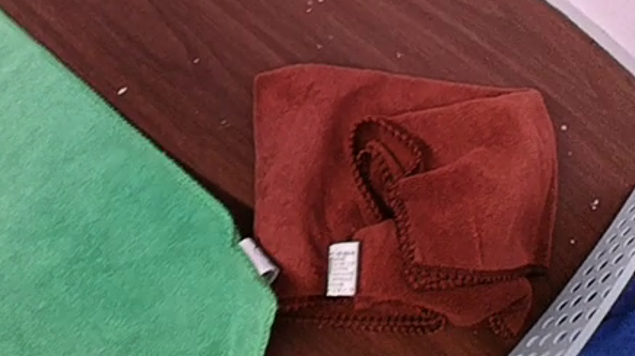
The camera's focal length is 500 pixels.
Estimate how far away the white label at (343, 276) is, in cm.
22.6
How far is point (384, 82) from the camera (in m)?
0.30
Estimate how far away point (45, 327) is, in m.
0.27
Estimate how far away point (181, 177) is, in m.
0.30
